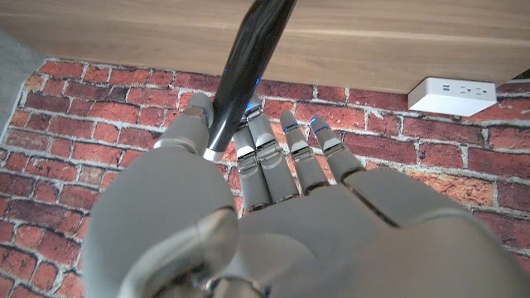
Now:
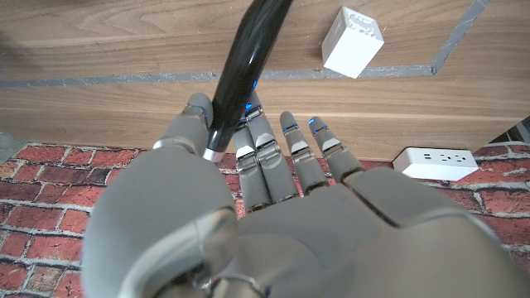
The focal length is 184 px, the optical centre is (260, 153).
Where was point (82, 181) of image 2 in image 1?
[105, 98]
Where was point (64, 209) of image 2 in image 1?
[94, 122]
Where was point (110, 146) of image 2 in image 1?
[125, 65]
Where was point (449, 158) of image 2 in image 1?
[468, 90]
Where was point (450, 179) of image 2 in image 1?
[462, 114]
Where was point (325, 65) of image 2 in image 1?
out of view
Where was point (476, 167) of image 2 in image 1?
[494, 101]
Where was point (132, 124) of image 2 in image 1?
[145, 39]
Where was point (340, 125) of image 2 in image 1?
[361, 47]
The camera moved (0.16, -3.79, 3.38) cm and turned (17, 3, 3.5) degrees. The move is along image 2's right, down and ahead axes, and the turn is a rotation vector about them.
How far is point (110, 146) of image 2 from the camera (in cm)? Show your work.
Match in image 1: (125, 65)
Lens distortion: small, but non-square pixels can throw off triangulation
Depth by eye: about 66.3 cm
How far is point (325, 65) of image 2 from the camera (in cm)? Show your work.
Match in image 1: out of view, so can't triangulate
Depth by eye: about 26.3 cm
